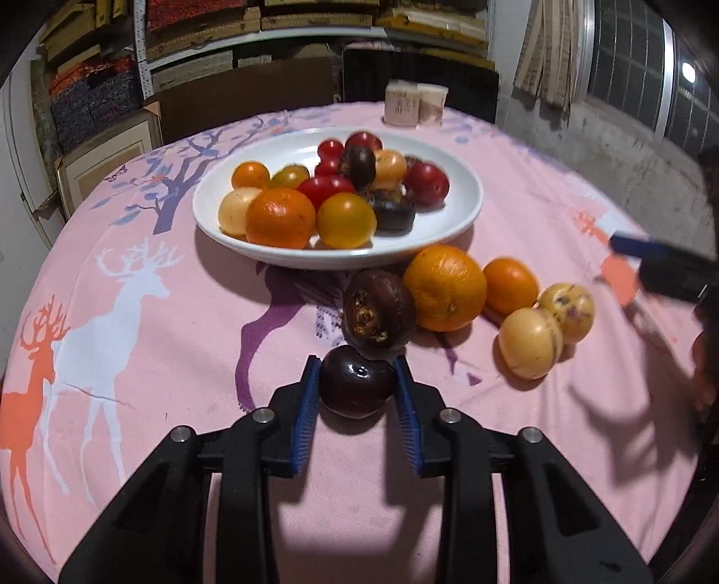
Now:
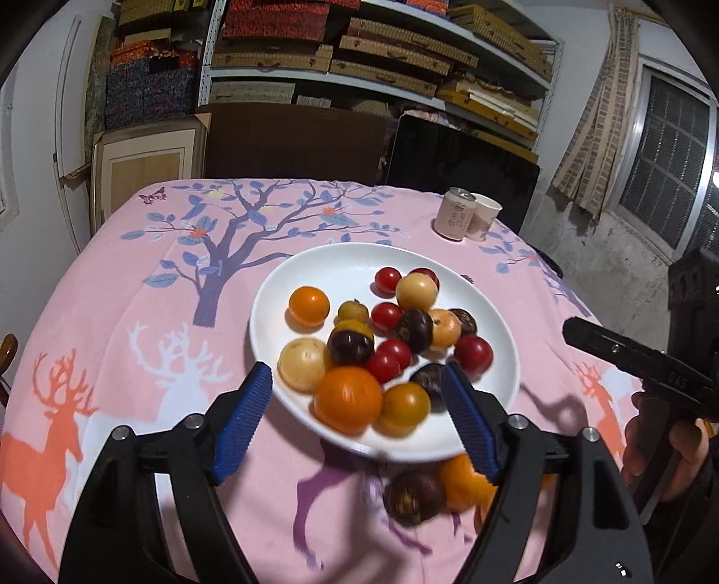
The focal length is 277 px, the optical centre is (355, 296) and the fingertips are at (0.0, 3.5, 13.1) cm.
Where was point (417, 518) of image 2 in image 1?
[382, 339]
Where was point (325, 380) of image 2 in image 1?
[251, 205]
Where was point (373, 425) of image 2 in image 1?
[315, 246]
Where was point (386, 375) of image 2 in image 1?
[321, 195]
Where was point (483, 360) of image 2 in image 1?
[434, 181]
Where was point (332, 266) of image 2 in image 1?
[275, 154]
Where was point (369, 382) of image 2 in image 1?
[295, 194]
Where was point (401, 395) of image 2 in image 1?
[337, 204]
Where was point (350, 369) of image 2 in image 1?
[276, 189]
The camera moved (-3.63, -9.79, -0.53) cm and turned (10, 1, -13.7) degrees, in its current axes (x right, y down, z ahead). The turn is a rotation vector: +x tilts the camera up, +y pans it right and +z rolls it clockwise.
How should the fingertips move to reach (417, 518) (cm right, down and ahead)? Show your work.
Match in image 1: (382, 339)
Lens distortion: too large to triangulate
Depth ≈ 13.0 cm
Right of the camera ≈ 3.9 cm
Down from the camera ≈ 14.1 cm
From the fingertips = (right, down, depth) − fingertips = (3.9, 14.1, 13.0) − (0.0, 3.5, 13.1) = (3.9, 10.6, -0.1) cm
If I closed now, would that point be between the fingertips? no
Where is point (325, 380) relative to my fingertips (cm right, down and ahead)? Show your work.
Match in image 1: (251, 205)
Lens distortion: too large to triangulate
Depth ≈ 17.0 cm
Right of the camera ≈ -2.0 cm
Down from the camera ≈ 5.4 cm
From the fingertips = (right, down, depth) − fingertips = (-2.0, 5.4, 17.0) − (0.0, 3.5, 13.1) = (-2.0, 1.9, 3.9) cm
If I closed now, would that point be between the fingertips? no
